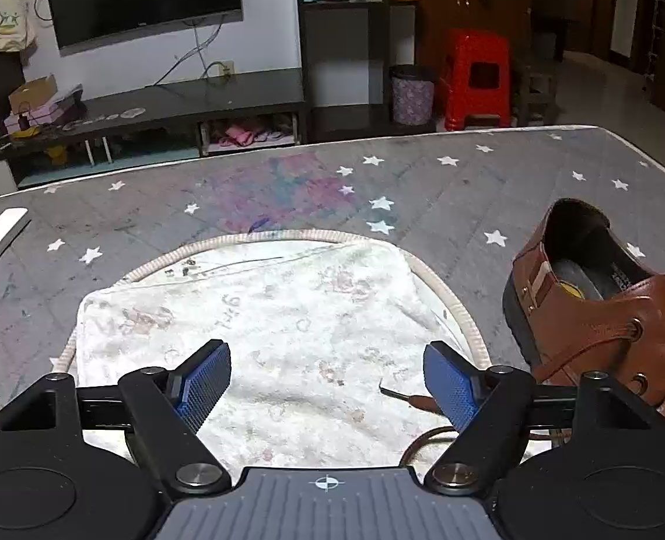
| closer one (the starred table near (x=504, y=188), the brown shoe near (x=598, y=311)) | the brown shoe |
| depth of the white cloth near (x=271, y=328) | 303 millimetres |
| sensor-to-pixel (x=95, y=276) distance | 349 millimetres |
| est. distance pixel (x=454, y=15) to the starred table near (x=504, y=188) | 1981 millimetres |
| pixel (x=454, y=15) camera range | 1921 millimetres |
